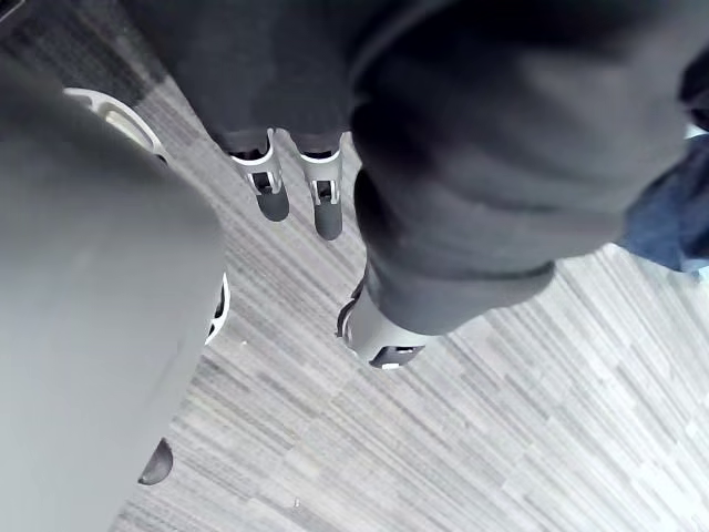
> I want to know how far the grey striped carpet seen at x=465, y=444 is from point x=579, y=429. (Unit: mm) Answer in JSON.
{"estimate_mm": 358}
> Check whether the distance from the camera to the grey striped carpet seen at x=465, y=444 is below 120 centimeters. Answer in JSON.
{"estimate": true}
